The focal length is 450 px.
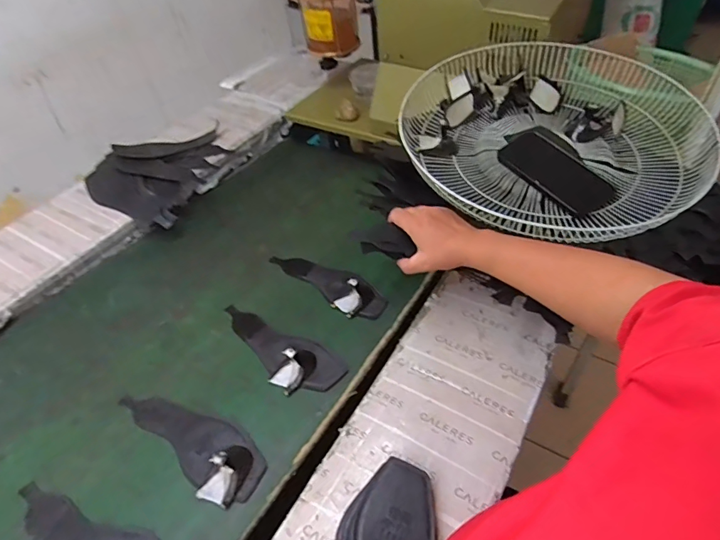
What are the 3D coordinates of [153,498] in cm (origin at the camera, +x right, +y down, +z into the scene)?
(-24.1, 27.0, 55.3)

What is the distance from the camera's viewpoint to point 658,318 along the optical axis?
0.32 m

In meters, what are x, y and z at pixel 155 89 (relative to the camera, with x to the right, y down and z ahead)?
(-0.728, -0.647, 1.684)

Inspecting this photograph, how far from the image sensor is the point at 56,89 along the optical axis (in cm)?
156.1

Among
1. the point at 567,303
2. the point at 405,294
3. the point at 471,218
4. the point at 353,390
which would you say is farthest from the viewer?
the point at 405,294

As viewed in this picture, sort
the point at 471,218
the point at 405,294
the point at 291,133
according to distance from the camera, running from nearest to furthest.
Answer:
the point at 471,218 < the point at 405,294 < the point at 291,133

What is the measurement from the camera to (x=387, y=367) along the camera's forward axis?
0.61 meters

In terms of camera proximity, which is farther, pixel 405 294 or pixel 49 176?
pixel 49 176

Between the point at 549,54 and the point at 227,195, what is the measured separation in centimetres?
68.3

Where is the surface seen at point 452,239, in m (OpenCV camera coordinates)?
(0.115, -0.037, 0.542)

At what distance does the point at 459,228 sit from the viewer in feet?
1.79

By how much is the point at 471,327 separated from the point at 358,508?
0.29m

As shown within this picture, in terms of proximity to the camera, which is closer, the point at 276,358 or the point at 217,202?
the point at 276,358

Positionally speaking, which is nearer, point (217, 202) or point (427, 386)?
point (427, 386)

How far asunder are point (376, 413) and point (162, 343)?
36.7 centimetres

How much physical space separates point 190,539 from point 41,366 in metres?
0.36

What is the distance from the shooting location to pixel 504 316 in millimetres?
636

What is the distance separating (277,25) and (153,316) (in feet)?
6.05

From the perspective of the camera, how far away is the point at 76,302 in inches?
31.60

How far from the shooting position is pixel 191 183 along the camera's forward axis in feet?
3.15

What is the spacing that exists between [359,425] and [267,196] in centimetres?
57.9

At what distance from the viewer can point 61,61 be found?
1.55 metres

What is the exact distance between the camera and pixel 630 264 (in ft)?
1.40
